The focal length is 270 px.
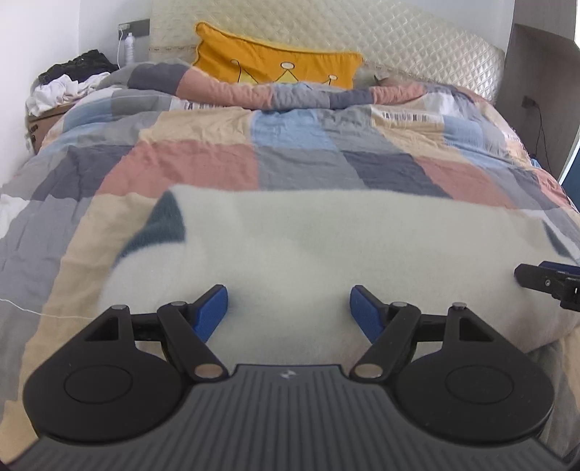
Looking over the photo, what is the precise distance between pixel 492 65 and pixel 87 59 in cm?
212.4

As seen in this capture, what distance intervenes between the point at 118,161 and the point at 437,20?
146.3 cm

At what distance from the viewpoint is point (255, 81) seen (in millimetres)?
829

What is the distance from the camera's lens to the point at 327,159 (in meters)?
0.504

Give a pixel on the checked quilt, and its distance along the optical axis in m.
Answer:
[297, 159], 0.488 m

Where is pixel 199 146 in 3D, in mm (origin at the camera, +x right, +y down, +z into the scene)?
(-167, -150, 468)

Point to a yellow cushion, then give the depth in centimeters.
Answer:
(276, 65), 86.7 centimeters

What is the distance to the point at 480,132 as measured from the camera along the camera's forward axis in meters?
0.732

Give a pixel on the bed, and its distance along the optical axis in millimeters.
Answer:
[189, 170], 405 millimeters

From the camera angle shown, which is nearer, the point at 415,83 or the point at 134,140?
the point at 134,140

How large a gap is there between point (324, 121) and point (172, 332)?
675 millimetres

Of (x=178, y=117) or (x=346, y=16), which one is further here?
(x=346, y=16)

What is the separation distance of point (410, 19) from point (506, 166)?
32.64 inches

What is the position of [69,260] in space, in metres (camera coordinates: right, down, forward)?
(-0.249, 0.036, 0.231)

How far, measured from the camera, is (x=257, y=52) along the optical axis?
2.836 feet

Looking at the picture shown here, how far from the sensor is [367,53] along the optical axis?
3.297ft

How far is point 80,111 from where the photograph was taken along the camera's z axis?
20.72 inches

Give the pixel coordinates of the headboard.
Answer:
[399, 40]

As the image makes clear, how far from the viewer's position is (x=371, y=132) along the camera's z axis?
65.8 centimetres

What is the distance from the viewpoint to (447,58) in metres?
1.017

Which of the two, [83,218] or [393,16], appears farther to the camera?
[393,16]
